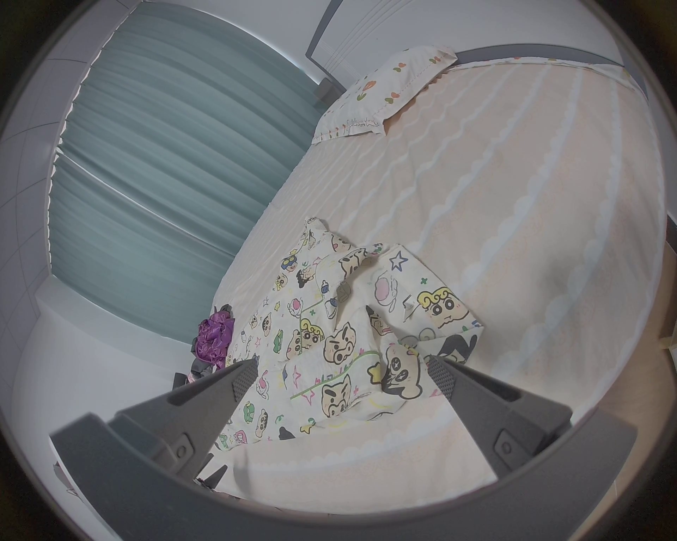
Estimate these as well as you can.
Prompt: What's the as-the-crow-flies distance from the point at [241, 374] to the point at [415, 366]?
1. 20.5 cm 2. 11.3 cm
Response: 2

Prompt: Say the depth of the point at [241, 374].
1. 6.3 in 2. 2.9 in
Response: 2

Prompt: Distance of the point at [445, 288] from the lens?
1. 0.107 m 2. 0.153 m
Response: 2

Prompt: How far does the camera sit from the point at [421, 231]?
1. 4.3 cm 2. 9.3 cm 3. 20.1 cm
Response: 3

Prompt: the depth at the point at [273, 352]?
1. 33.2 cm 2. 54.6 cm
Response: 1

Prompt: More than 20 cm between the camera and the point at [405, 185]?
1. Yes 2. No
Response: 1

